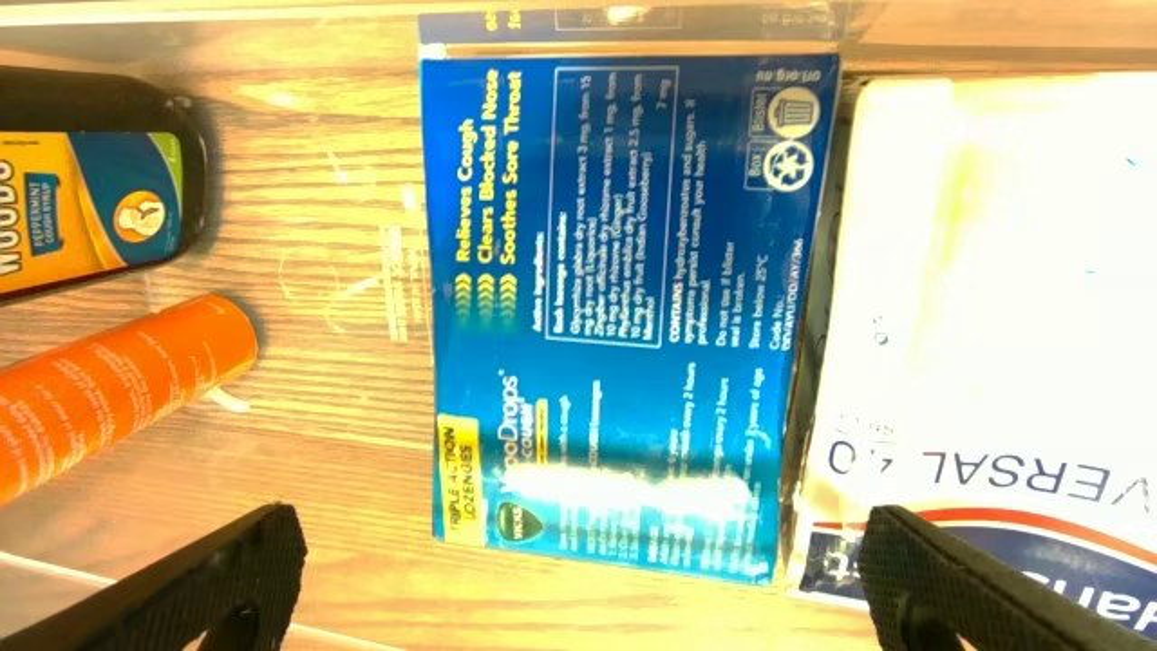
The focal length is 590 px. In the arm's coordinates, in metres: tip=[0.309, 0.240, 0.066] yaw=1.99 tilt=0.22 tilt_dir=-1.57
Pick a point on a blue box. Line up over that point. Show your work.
Blue box: at (624, 310)
Spot straight below the gripper: (608, 422)
Offset right in the image ≈ 0.003 m
Offset up in the image ≈ 0.026 m
Image right, in the arm's axes = (cos(yaw), sin(yaw)) = (cos(1.99), sin(1.99)) = (-0.407, 0.913)
Image up, in the arm's axes = (-sin(yaw), cos(yaw)) = (-0.913, -0.407)
Move = offset right × image right + offset up × image up = 0.003 × (-0.407, 0.913) + 0.026 × (-0.913, -0.407) = (-0.025, -0.008) m
Goal = tip + move = (0.309, 0.240) + (-0.025, -0.008) = (0.284, 0.232) m
Distance to move = √((-0.025)² + (-0.008)²) = 0.026 m
Lined up before moving (within 0.02 m)? 0.026 ≥ 0.02, so no
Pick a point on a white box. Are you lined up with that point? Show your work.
White box: at (993, 326)
Spot straight below the gripper: (608, 422)
Offset right in the image ≈ 0.068 m
Offset up in the image ≈ 0.030 m
Image right, in the arm's axes = (cos(yaw), sin(yaw)) = (cos(1.99), sin(1.99)) = (-0.407, 0.913)
Image up, in the arm's axes = (-sin(yaw), cos(yaw)) = (-0.913, -0.407)
Move = offset right × image right + offset up × image up = 0.068 × (-0.407, 0.913) + 0.030 × (-0.913, -0.407) = (-0.055, 0.050) m
Goal = tip + move = (0.309, 0.240) + (-0.055, 0.050) = (0.254, 0.290) m
Distance to move = √((-0.055)² + 0.050²) = 0.074 m
Lined up (within 0.02 m)? 0.074 ≥ 0.02, so no
